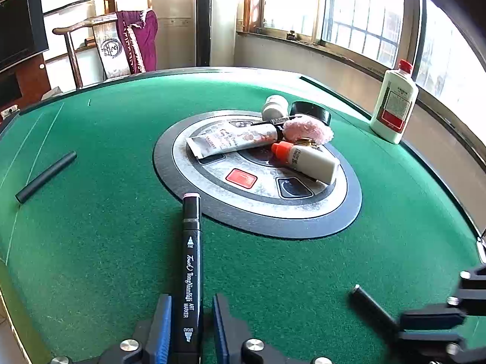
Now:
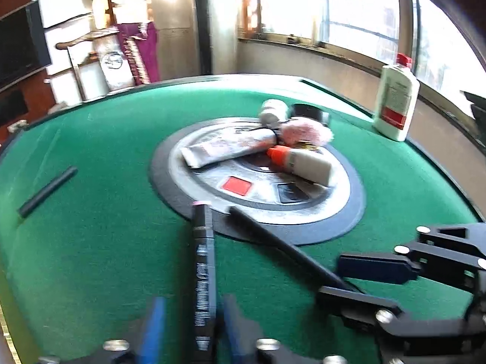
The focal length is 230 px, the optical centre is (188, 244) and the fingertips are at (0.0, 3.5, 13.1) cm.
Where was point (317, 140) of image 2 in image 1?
[320, 138]
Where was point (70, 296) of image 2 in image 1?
[73, 285]
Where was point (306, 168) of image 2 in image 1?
[309, 165]
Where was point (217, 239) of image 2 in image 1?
[224, 230]
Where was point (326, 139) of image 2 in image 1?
[327, 137]
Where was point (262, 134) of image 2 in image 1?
[266, 129]
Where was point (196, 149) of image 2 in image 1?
[201, 140]
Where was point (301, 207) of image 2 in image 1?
[304, 203]
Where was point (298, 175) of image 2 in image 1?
[301, 171]
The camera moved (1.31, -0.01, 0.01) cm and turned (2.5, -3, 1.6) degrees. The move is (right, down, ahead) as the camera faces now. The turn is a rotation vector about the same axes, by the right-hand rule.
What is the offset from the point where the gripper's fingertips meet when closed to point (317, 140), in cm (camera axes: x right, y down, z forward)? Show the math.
In image 1: (320, 138)
Lens distortion: too large to triangulate
Estimated depth ≈ 18.5 cm
Right of the camera ≈ 12.8 cm
Down from the camera ≈ -10.4 cm
From the fingertips = (right, down, depth) − fingertips = (12.8, -10.4, 18.5) − (0.0, 3.5, 13.1) = (12.8, -13.9, 5.4) cm
Between the fingers? no
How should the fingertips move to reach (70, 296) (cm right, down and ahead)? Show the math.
In image 1: (73, 285)
Lens distortion: too large to triangulate
Estimated depth ≈ 14.1 cm
Right of the camera ≈ -8.1 cm
Down from the camera ≈ 3.6 cm
From the fingertips = (right, down, depth) − fingertips = (-8.1, 3.6, 14.1) − (0.0, 3.5, 13.1) = (-8.1, 0.1, 1.0) cm
Between the fingers? no
